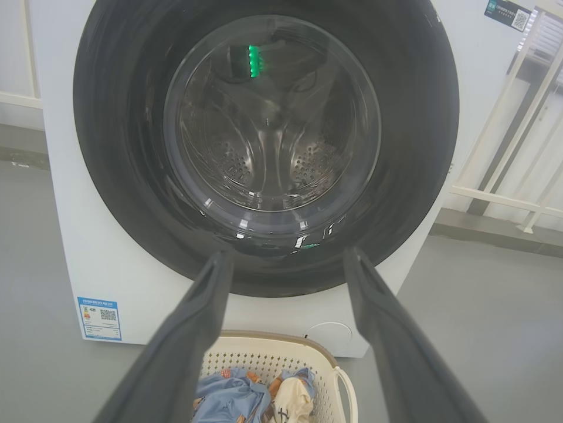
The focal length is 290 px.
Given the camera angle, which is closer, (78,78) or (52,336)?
(78,78)

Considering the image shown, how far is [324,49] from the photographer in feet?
1.18

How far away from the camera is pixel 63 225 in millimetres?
444

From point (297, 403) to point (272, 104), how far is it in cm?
46.8

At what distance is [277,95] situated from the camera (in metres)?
0.41

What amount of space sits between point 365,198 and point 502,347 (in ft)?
2.53

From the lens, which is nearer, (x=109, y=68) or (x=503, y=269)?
(x=109, y=68)

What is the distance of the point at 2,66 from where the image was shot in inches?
45.14

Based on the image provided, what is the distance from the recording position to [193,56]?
1.189 ft

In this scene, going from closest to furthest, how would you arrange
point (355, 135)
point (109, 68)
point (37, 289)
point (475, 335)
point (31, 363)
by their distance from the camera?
1. point (109, 68)
2. point (355, 135)
3. point (31, 363)
4. point (37, 289)
5. point (475, 335)

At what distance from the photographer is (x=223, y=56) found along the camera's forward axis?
1.221 ft

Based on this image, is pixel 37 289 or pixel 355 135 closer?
pixel 355 135

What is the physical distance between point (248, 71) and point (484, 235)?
1554 mm

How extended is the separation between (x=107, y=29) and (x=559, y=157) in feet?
6.50

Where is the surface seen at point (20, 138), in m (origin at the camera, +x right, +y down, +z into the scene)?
(-1.098, -0.309, 1.248)

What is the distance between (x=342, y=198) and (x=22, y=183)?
1.22 metres

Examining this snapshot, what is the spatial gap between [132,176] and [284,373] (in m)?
0.42

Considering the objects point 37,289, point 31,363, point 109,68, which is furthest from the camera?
point 37,289

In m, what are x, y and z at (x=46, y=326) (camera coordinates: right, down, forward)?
(-0.486, 0.237, 0.592)

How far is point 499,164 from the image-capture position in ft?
4.69

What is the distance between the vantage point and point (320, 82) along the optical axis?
0.39 metres

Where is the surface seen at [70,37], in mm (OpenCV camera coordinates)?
(-241, -199, 341)

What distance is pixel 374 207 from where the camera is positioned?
0.43m
